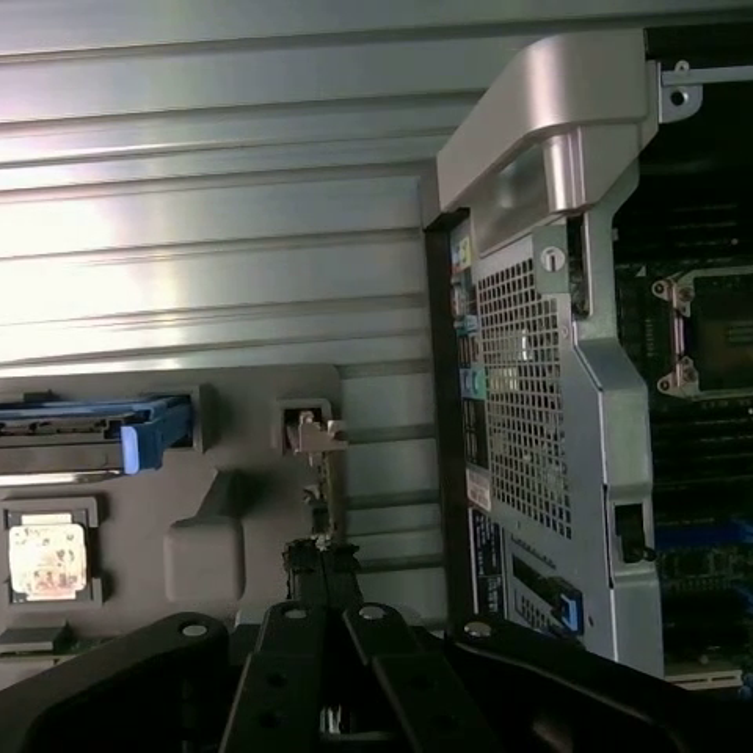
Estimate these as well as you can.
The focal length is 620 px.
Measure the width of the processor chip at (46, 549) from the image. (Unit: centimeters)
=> 4.4 cm
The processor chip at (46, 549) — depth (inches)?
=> 13.7 in
